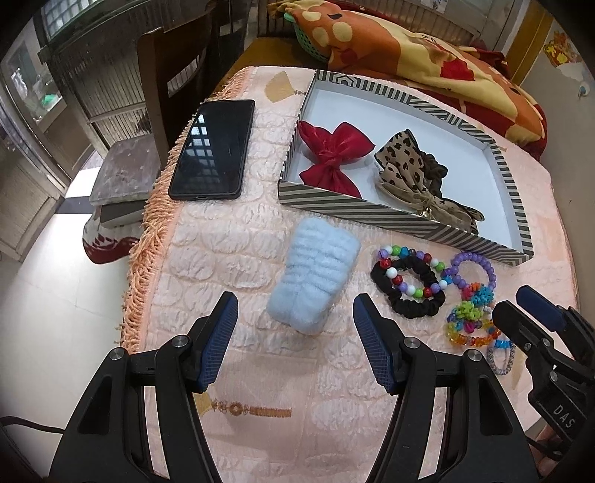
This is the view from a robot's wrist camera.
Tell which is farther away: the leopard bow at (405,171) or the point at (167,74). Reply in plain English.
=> Seen from the camera, of the leopard bow at (405,171) and the point at (167,74) the further one is the point at (167,74).
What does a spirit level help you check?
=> Whether a surface is level
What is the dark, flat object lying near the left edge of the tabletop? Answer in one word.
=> Phone
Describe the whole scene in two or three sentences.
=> A table covered with a pale peach, fringed cloth holds a phone, a shallow open box with hair accessories, a fluffy light blue item and some colourful beaded bracelets. Black gripper jaws reach in from the bottom of the picture, and a brightly patterned blanket is bundled up behind the table. A chair and a pale floor can be seen on the left.
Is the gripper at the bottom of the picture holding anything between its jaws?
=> No, its jaws are open and empty.
